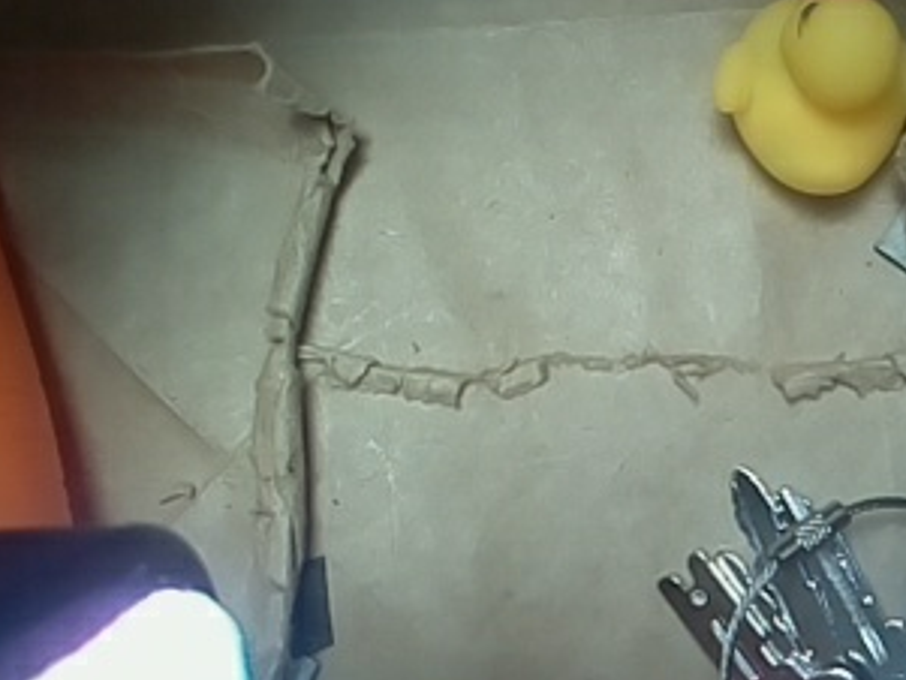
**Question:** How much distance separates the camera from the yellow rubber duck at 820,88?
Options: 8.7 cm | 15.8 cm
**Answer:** 15.8 cm

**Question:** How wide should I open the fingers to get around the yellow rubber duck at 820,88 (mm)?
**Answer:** 30 mm

